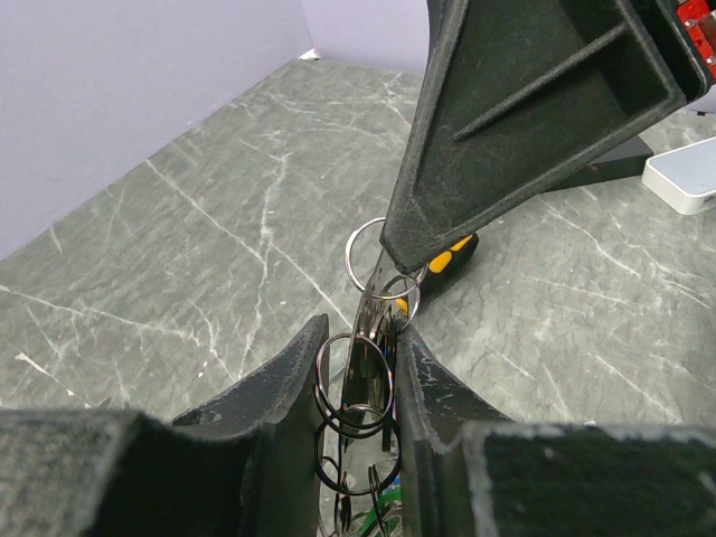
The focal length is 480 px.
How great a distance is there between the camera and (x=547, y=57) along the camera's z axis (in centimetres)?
12.4

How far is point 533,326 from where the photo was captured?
381 millimetres

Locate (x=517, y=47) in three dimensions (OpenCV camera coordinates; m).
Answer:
(0.042, -0.058, 0.124)

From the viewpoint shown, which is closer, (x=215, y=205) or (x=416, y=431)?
(x=416, y=431)

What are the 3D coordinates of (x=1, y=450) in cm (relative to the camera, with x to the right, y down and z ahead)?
(-2.4, 1.2, 3.4)

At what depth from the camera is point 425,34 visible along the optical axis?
2.391ft

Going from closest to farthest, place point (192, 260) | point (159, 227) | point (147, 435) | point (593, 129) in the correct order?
point (147, 435) < point (593, 129) < point (192, 260) < point (159, 227)

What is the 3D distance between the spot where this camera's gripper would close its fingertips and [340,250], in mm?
339

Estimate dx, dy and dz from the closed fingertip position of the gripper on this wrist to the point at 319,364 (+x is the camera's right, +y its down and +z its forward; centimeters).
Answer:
(-1.1, 0.3, -4.3)

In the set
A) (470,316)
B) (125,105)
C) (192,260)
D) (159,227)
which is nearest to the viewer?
(470,316)

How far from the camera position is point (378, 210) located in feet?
1.696

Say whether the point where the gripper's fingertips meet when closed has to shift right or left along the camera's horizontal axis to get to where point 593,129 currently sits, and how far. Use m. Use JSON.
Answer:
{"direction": "right", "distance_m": 0.060}

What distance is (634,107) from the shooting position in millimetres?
121

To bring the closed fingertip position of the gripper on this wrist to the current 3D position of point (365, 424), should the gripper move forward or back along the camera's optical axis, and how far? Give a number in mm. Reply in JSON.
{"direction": "back", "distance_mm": 32}

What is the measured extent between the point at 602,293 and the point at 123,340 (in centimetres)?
42.7

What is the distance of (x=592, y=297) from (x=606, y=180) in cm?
15.9

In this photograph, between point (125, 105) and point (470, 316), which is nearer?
point (470, 316)

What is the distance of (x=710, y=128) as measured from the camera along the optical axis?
512 mm

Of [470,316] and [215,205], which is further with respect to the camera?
[215,205]

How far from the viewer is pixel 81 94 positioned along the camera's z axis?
60.2 centimetres

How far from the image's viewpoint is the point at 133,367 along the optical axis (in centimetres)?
43.1

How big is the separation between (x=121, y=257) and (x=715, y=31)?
1.827 ft

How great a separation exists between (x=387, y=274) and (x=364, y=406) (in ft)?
0.125

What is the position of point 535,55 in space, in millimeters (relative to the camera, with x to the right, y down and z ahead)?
(47, -56, 124)

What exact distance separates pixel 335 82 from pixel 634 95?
682 mm

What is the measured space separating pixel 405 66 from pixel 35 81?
1.676 ft

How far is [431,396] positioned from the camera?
0.085 m
